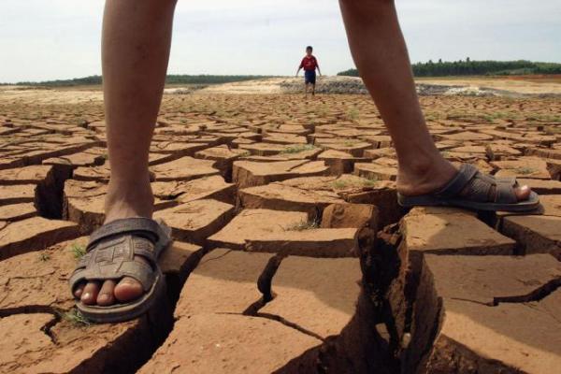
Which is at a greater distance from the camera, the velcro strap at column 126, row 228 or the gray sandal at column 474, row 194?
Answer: The gray sandal
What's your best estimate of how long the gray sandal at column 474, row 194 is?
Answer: Roughly 20.6 cm
